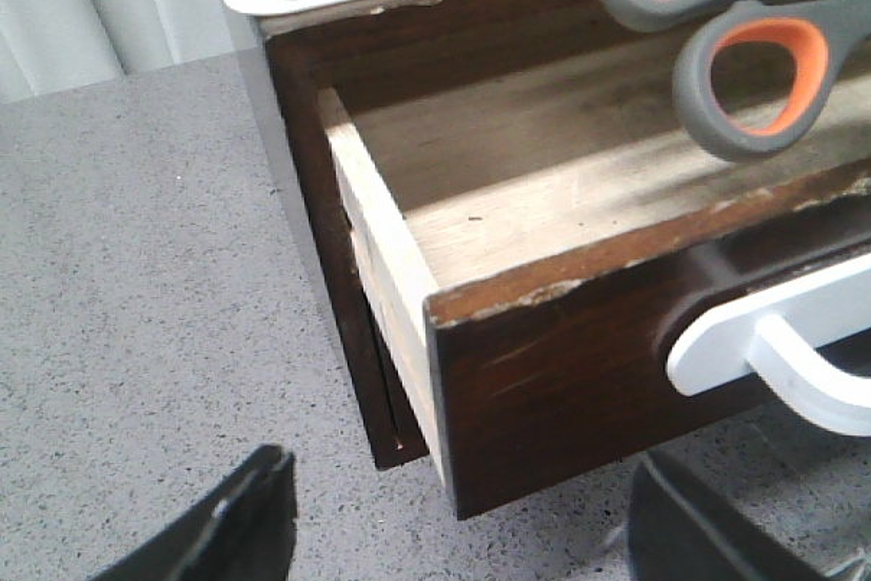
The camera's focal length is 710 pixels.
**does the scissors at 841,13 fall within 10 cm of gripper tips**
no

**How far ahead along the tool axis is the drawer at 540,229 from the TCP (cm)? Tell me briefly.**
About 16.4 cm.

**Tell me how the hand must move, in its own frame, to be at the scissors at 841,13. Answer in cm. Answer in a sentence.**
You'd move 11.4 cm to the right, 7.5 cm up and 12.8 cm forward.

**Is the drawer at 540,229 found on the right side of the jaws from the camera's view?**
yes

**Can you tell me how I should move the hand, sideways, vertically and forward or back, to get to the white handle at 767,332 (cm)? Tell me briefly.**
7.0 cm to the right, 0.7 cm up and 5.1 cm forward.

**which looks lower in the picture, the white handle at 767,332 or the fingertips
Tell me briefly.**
The fingertips are lower in the picture.

